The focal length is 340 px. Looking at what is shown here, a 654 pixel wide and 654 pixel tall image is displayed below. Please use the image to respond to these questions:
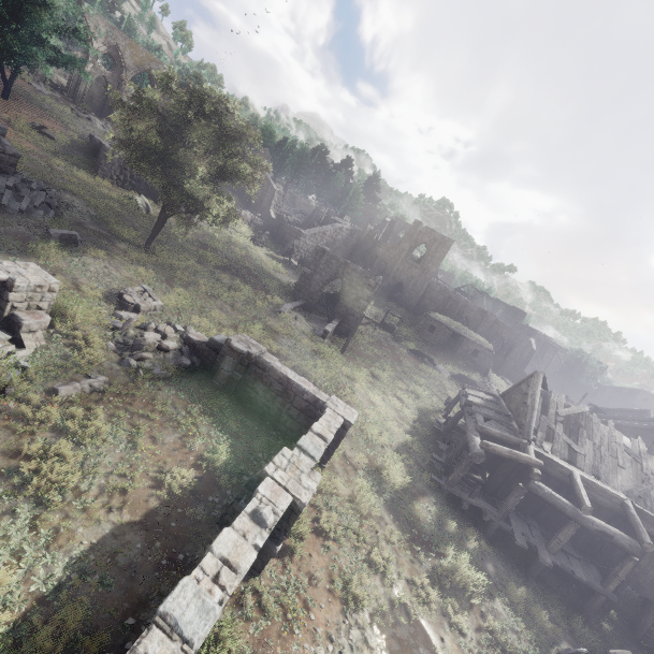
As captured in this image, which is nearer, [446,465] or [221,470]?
[221,470]

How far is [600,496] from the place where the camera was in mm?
15747

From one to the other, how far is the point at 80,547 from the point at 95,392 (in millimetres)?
4664

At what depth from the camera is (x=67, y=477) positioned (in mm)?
8036

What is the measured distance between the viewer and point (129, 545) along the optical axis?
25.1ft

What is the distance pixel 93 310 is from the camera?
13.5 m

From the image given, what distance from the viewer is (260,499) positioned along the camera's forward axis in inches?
294

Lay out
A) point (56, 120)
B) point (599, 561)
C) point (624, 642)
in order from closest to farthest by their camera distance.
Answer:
point (624, 642)
point (599, 561)
point (56, 120)

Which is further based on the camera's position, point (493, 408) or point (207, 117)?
point (493, 408)

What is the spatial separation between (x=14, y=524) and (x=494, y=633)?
13553mm

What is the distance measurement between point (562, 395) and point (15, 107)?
4450 centimetres

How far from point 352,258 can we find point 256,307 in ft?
92.7

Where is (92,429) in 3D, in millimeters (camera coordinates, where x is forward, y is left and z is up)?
(9308, 6245, -2723)

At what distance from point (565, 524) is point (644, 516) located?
13.9 ft

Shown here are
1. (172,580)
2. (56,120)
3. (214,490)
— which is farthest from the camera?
(56,120)

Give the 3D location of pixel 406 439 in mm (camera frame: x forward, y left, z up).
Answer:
(18159, -4227, -5955)

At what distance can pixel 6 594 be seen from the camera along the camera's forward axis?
236 inches

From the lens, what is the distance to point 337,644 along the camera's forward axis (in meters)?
8.32

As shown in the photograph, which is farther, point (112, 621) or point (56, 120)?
point (56, 120)

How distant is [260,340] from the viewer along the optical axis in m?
19.2

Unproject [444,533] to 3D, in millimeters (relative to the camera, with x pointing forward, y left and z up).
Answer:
(13427, -4593, -8052)

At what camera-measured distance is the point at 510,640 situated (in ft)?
35.6

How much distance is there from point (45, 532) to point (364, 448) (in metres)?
11.4
